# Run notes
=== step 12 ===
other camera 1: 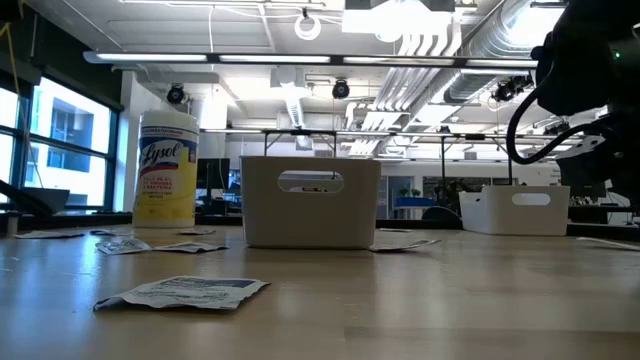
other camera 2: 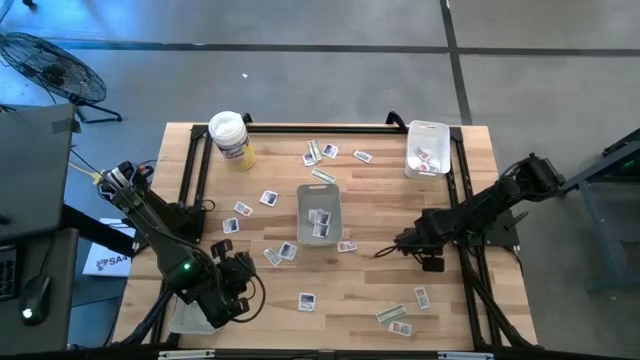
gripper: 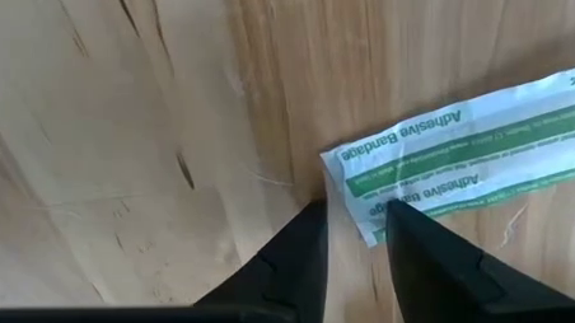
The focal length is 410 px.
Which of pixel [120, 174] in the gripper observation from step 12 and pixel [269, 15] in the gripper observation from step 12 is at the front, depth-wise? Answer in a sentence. That would be pixel [269, 15] in the gripper observation from step 12.
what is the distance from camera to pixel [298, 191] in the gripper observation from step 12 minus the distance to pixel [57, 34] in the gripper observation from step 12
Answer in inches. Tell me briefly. 0.9 inches behind.
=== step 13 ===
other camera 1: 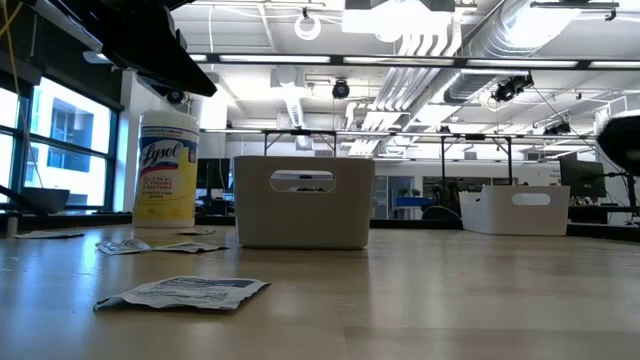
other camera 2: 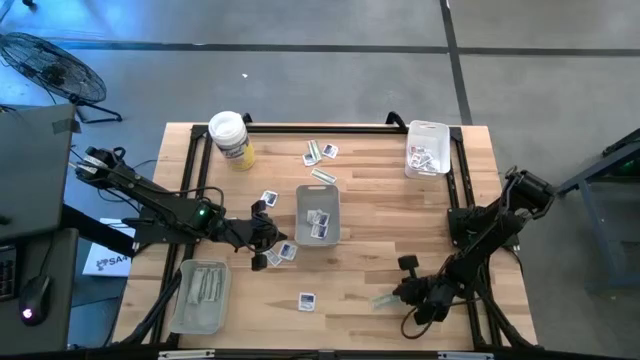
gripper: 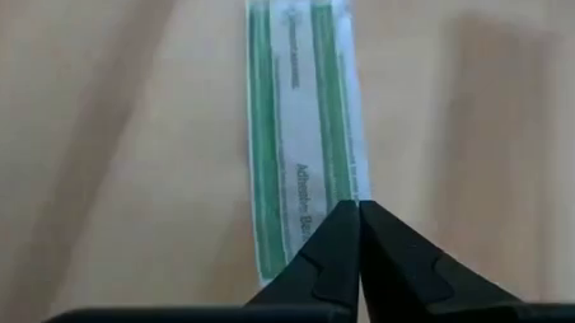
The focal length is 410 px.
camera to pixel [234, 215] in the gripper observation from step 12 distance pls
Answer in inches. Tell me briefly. Somewhere near 4.0 inches.
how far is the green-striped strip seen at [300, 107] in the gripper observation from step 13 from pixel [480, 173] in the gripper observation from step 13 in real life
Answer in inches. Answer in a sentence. That's roughly 2.3 inches.
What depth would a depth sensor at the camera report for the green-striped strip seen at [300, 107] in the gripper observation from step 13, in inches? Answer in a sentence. The green-striped strip seen at [300, 107] in the gripper observation from step 13 sits about 5.0 inches away.
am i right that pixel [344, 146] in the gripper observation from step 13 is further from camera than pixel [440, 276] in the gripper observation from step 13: Yes.
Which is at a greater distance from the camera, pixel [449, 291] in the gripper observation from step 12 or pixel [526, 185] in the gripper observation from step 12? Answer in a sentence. Pixel [526, 185] in the gripper observation from step 12 is the farther one.
